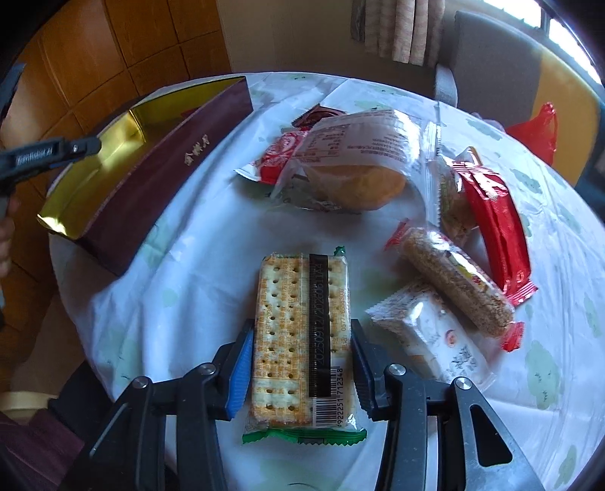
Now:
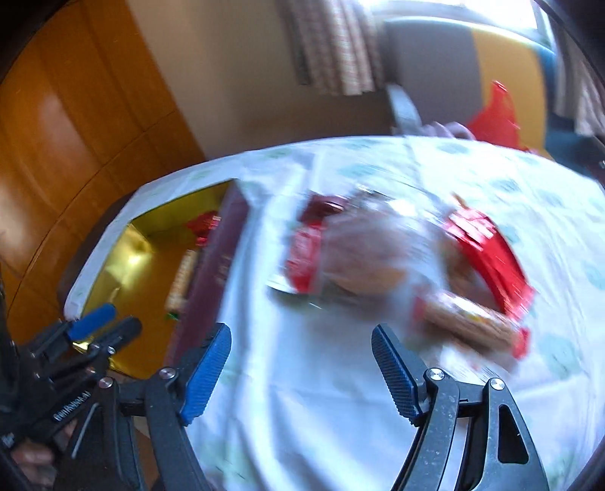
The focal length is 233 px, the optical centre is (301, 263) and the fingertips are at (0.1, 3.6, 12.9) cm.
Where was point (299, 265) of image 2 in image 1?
[274, 157]
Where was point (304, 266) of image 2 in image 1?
[278, 158]
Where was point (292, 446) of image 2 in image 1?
[189, 357]
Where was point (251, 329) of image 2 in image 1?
[198, 208]
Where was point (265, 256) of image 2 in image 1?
[245, 148]
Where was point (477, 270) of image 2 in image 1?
[478, 225]
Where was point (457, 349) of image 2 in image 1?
[433, 304]
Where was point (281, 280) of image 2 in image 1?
[250, 168]
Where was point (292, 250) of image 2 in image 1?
[274, 145]
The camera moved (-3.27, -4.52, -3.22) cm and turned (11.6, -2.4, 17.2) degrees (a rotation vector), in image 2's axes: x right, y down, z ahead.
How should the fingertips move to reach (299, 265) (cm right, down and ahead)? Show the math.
Same point in image 1: (274, 157)
Lens distortion: too large to triangulate
Depth by eye ~ 23.5 cm
Right of the camera = (x - centre x) * depth / focal length = (299 - 301) * 23.5 / 233 = -0.2 cm
Down from the camera = (y - centre y) * depth / focal length = (265 - 263) * 23.5 / 233 = 0.2 cm
Offset = (right, down, depth) - fingertips = (-0.2, 0.2, 23.5) - (0.1, 3.6, 12.9) = (-0.3, -3.4, 10.6) cm
Between the fingers? no
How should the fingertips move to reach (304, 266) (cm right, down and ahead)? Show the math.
Same point in image 1: (278, 158)
Lens distortion: too large to triangulate
Depth by eye ~ 23.1 cm
Right of the camera = (x - centre x) * depth / focal length = (304 - 301) * 23.1 / 233 = 0.3 cm
Down from the camera = (y - centre y) * depth / focal length = (266 - 263) * 23.1 / 233 = 0.3 cm
Offset = (right, down, depth) - fingertips = (0.3, 0.3, 23.1) - (0.1, 3.6, 12.9) = (0.2, -3.3, 10.2) cm
Between the fingers? no
